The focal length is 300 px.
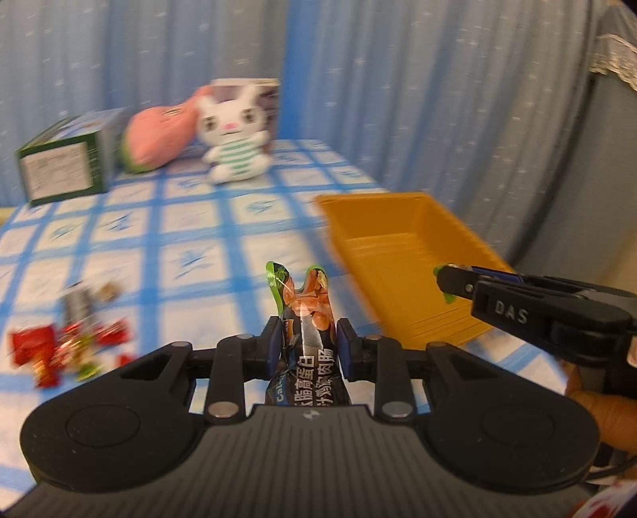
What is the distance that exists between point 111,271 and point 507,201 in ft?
4.372

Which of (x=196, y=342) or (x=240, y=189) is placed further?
(x=240, y=189)

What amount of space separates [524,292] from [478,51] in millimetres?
1014

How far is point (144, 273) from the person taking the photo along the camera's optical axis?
344 mm

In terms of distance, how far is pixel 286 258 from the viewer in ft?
1.334

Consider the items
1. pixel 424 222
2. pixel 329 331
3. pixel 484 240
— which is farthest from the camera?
pixel 484 240

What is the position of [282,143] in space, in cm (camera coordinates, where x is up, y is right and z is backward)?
(30.2, -7.9, -79.0)

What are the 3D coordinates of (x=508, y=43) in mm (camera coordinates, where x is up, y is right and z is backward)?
(705, 669, -646)

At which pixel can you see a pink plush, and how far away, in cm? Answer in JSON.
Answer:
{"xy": [159, 138], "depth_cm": 51.8}

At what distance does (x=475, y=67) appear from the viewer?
0.740 m

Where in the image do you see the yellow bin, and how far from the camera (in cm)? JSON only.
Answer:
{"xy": [398, 239], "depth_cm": 47.6}

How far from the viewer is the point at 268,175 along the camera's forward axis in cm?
60.0

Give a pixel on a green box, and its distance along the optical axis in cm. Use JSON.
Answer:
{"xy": [66, 163], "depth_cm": 40.7}

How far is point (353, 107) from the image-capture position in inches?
31.13

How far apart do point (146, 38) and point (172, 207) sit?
562 millimetres

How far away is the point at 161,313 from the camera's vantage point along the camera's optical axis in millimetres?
302

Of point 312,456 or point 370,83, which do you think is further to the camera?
point 370,83

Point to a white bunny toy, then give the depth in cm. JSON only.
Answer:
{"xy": [235, 132], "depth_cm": 50.6}

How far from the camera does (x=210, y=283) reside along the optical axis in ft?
1.155

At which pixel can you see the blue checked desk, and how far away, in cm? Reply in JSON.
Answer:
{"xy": [191, 239], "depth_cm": 40.8}

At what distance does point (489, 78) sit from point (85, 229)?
118.9 cm

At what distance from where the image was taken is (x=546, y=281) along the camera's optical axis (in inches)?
6.21

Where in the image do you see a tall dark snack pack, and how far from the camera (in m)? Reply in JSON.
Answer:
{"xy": [305, 315], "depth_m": 0.146}
